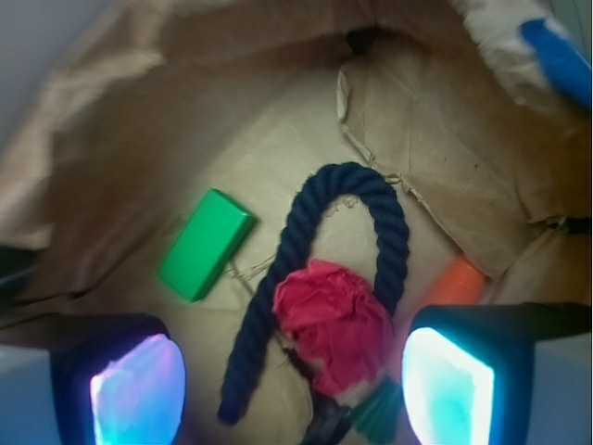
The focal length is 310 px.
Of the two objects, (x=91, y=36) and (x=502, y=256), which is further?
(x=502, y=256)

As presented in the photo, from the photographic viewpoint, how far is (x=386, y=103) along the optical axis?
18.4 centimetres

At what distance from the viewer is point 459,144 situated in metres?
0.180

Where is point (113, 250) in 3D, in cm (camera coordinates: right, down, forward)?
(-10.8, 1.5, 19.3)

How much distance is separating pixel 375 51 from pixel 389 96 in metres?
0.030

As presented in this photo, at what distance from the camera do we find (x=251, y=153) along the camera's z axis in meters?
0.195

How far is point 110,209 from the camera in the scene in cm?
17.9

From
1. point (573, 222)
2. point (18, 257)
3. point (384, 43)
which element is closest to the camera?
point (18, 257)

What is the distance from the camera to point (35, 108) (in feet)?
0.355

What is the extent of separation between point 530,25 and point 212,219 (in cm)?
15.9

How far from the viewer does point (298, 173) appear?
0.189 meters

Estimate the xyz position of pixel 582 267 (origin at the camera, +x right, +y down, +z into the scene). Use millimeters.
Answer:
(145, 20, 132)

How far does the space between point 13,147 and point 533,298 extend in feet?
0.795

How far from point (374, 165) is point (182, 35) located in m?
0.119

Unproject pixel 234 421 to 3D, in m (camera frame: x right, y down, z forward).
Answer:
(-0.026, 0.107, 0.164)

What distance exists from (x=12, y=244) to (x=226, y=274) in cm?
10.8

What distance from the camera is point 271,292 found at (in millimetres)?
164

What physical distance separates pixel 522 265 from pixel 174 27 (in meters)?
0.203

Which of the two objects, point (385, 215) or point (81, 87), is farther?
point (385, 215)

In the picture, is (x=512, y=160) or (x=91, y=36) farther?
(x=512, y=160)

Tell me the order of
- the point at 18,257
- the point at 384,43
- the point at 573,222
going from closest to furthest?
1. the point at 18,257
2. the point at 573,222
3. the point at 384,43

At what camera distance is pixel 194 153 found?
19.2cm

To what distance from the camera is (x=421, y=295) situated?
16.9 cm
